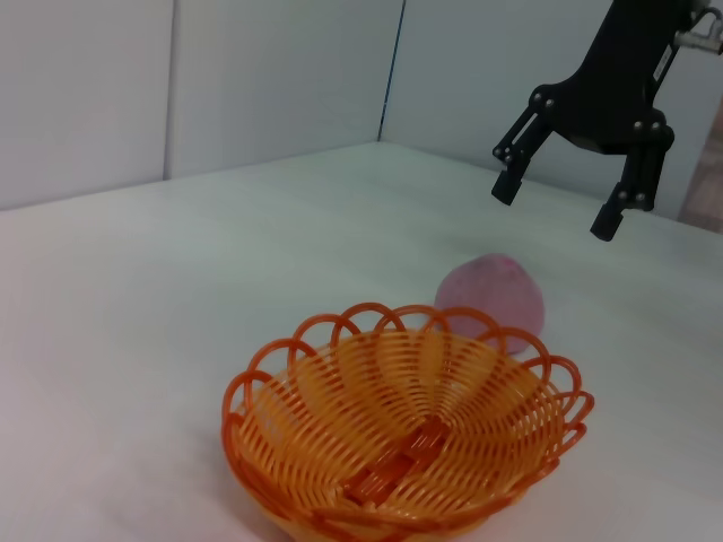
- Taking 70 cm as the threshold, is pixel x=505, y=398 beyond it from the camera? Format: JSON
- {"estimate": false}
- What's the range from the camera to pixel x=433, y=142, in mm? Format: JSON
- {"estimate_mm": 896}
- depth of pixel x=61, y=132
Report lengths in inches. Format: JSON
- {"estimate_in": 19.2}
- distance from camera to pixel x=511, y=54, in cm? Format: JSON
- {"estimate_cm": 81.9}
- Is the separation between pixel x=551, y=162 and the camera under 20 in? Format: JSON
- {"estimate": false}
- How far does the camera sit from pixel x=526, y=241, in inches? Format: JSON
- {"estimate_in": 24.5}
